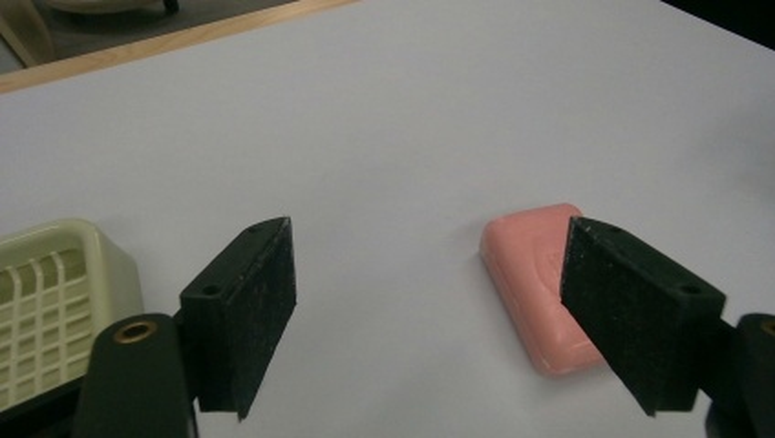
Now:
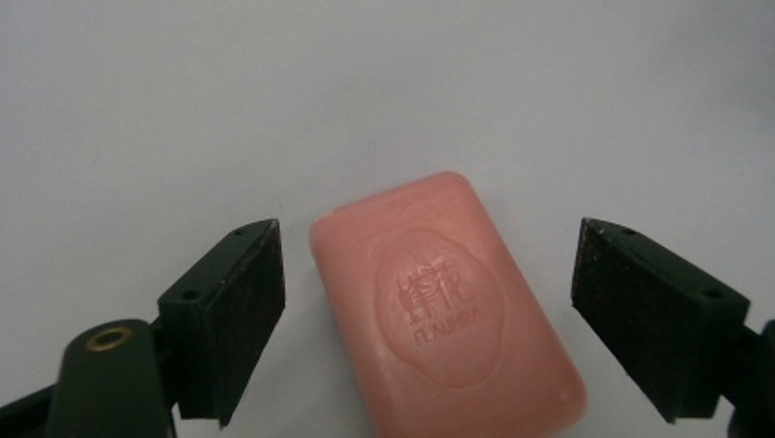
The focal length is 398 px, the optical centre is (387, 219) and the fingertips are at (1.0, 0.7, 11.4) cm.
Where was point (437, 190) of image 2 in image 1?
[562, 211]
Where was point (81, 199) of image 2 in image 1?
[316, 200]
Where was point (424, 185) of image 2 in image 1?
[554, 208]
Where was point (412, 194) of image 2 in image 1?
[548, 211]
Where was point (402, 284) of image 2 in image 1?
[550, 256]
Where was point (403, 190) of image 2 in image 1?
[542, 209]
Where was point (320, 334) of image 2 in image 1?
[479, 290]
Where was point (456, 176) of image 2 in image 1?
[571, 205]
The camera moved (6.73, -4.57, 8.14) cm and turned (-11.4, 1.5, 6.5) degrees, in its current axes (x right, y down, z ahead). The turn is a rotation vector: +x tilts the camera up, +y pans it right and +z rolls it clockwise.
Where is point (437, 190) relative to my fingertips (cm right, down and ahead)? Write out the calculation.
In image 1: (562, 211)
Lens distortion: small
With the camera's turn undone = (562, 211) rotated by (11.4, -1.5, -6.5) degrees = (548, 111)
Disparity in x = 548 − 437 = 111 px
Pixels from centre = 548 − 387 = 161 px
Depth = (focal length × move right − pixels from centre × move ahead) / disparity = (398 × 6.73 − 161 × 8.14) / 111 = (2678.54 − 1310.54) / 111 = 1368 / 111 = 12.3 cm
Right of the camera = (x − centre x) × depth / focal length = (437 − 387) × 12.3 / 398 = 1.5 cm
Down from the camera = (y − centre y) × depth / focal length = (190 − 219) × 12.3 / 398 = -0.9 cm
Offset = (right, down, depth) − fingertips = (1.5, -0.9, 12.3) − (1.0, 0.7, 11.4) = (0.5, -1.6, 0.9) cm
Would closing now pinch that exact spot? maybe
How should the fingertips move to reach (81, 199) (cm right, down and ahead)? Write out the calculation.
In image 1: (316, 200)
Lens distortion: small
With the camera's turn undone = (316, 200) rotated by (11.4, -1.5, -6.5) degrees = (297, 128)
Disparity in x = 297 − 81 = 216 px
Pixels from centre = 297 − 387 = -90 px
Depth = (focal length × move right − pixels from centre × move ahead) / disparity = (398 × 6.73 − (-90) × 8.14) / 216 = (2678.54 − (-732.6)) / 216 = 3411.14 / 216 = 15.8 cm
Right of the camera ≈ -12.3 cm
Down from the camera ≈ -0.8 cm
Offset = (right, down, depth) − fingertips = (-12.3, -0.8, 15.8) − (1.0, 0.7, 11.4) = (-13.3, -1.5, 4.4) cm
Would closing now pinch that exact spot? no
